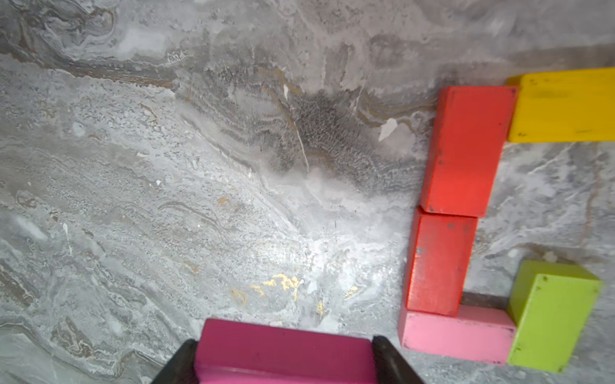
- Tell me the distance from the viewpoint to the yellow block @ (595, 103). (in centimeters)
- around 12.7 cm
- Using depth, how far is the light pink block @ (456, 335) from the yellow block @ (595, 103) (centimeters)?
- around 12.8 cm
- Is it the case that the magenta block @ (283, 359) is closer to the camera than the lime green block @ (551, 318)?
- yep
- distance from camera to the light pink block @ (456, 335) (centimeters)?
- around 16.6 cm
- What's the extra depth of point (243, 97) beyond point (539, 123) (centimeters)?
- around 2.9 cm
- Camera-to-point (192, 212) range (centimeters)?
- around 18.6 cm
